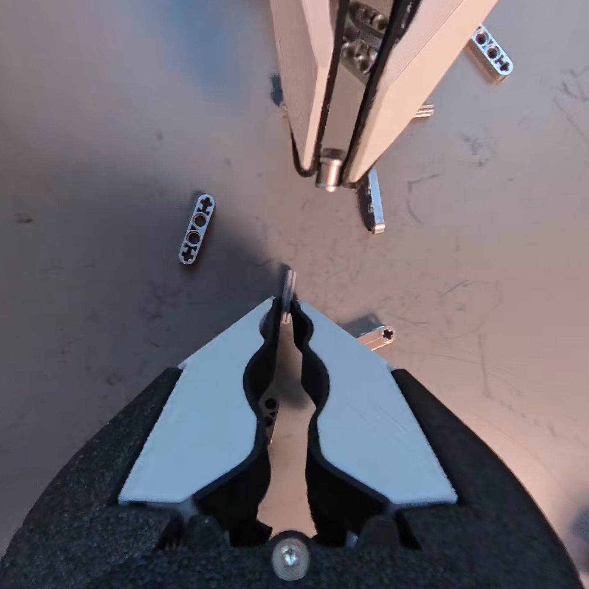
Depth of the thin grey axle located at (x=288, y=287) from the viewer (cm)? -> 15.3 cm
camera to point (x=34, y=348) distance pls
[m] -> 0.146 m
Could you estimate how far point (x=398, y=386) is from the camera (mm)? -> 88 mm
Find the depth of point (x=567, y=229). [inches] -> 6.7 in
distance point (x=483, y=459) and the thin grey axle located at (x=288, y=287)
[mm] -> 102 mm
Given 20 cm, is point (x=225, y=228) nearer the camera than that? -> yes
